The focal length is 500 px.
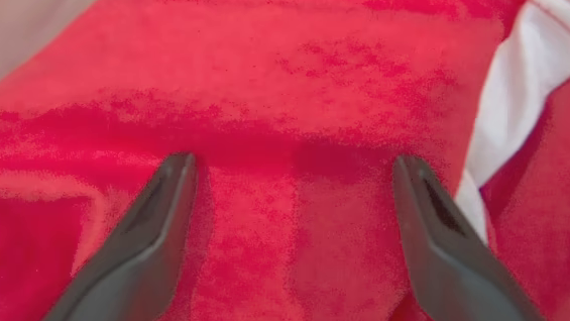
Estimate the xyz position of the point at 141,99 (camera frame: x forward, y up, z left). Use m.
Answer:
(0.098, 0.012, 0.029)

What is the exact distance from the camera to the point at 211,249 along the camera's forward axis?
0.10 m

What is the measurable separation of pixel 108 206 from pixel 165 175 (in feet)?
0.05

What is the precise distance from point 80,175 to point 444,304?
7.4 cm

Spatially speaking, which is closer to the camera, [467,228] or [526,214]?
[467,228]

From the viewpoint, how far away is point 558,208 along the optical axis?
0.365 feet

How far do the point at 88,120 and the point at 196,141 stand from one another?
22mm

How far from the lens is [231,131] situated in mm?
100

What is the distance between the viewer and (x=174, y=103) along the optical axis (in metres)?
0.10

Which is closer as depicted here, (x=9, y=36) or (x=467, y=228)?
(x=467, y=228)

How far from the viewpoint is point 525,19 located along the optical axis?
11.8 cm

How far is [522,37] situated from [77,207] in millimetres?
110

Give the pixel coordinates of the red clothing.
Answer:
[292, 48]

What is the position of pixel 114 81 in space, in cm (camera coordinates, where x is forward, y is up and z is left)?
(9.9, 1.6, 3.5)

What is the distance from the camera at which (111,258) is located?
7.6 centimetres

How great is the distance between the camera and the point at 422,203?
0.291 ft

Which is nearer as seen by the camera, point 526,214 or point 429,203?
point 429,203

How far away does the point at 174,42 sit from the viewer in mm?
102
